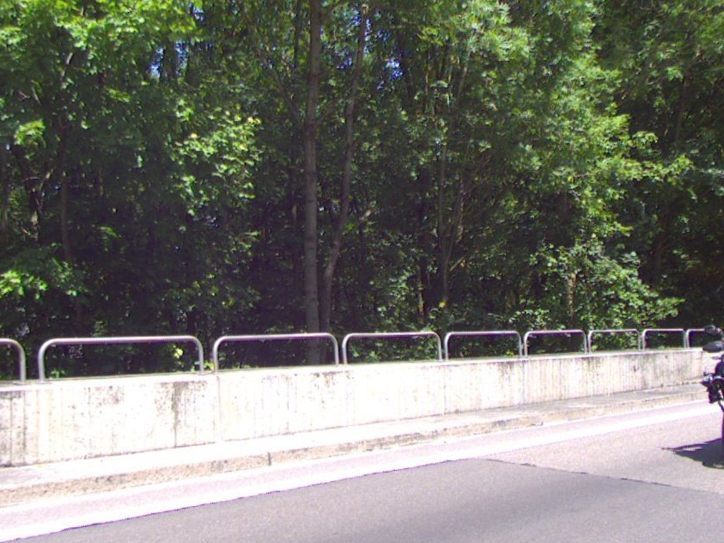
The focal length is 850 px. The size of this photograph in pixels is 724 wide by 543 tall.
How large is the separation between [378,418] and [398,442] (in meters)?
0.89

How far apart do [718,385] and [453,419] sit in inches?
121

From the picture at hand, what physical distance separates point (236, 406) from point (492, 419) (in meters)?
3.88

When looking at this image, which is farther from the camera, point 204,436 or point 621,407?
point 621,407

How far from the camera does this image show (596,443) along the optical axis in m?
10.3

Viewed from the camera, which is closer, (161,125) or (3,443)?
(3,443)

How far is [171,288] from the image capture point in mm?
13078

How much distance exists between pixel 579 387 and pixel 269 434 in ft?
23.1

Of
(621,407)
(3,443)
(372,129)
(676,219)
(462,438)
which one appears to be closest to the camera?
(3,443)

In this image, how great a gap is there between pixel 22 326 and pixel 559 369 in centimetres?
840

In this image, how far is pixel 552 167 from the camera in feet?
72.6

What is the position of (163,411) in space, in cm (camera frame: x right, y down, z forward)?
(-200, 135, 836)

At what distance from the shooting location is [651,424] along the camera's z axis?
12132mm

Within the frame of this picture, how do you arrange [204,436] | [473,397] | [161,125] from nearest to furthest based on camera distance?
[204,436] < [473,397] < [161,125]

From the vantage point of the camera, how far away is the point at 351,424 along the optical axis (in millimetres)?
10289

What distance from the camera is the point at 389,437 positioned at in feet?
32.3

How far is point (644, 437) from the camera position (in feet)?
35.5

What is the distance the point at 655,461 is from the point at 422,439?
255 centimetres

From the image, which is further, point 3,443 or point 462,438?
point 462,438

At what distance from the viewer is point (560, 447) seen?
32.2 feet

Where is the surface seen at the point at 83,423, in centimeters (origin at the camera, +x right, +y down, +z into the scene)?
(-260, 136, 765)

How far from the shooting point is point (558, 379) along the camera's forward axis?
1426 centimetres

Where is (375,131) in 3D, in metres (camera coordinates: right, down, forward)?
(0.27, -3.37, 21.69)
